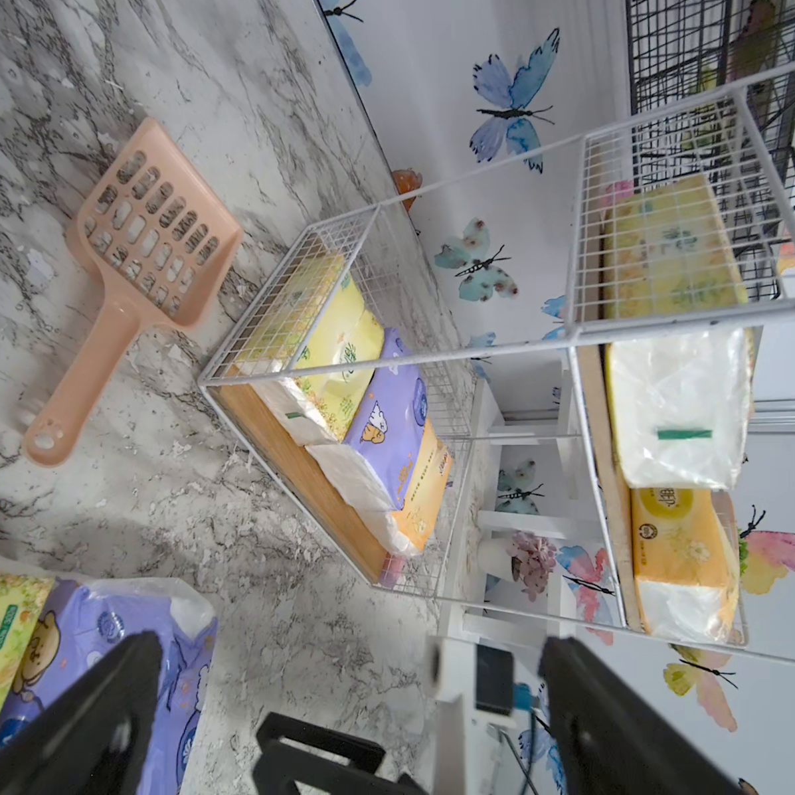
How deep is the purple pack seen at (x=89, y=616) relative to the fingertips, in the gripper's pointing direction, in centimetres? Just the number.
8.1
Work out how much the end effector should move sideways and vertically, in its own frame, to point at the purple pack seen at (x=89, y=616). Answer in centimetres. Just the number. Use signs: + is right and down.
-12.0, 8.7
